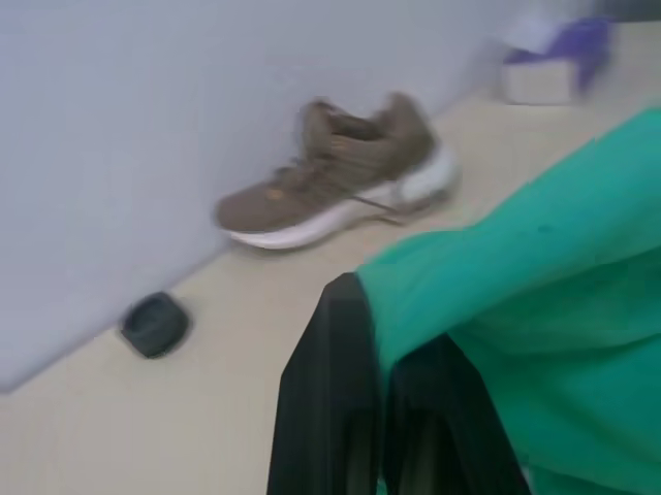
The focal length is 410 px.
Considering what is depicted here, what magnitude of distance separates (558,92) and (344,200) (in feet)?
1.03

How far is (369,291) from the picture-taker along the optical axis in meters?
0.08

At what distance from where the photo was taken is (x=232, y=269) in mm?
484

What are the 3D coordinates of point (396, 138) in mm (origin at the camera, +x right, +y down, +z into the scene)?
(66, -111, 406)

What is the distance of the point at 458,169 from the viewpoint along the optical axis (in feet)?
1.58

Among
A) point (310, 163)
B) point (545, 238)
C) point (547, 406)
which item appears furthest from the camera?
point (310, 163)

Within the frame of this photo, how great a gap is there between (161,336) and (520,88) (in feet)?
1.75

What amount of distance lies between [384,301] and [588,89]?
23.63 inches

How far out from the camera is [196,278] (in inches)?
19.44

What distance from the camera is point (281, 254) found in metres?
0.47

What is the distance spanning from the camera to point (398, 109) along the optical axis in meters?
0.41

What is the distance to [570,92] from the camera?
49.3 centimetres

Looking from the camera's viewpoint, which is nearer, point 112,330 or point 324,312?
point 324,312

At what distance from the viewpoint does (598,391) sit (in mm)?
82

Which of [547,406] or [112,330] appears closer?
[547,406]

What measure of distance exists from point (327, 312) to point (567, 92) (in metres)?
0.55

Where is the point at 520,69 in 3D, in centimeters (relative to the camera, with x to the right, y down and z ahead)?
(24.5, -23.2, 51.8)

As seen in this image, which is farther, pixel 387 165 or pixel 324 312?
pixel 387 165

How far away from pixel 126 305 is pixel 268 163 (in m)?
0.24

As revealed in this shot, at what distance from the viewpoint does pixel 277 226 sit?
441 millimetres

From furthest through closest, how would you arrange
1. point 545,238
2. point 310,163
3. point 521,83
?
point 521,83 → point 310,163 → point 545,238

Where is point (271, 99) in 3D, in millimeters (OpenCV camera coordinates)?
(-67, -174, 469)

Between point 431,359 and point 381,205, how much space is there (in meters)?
0.38
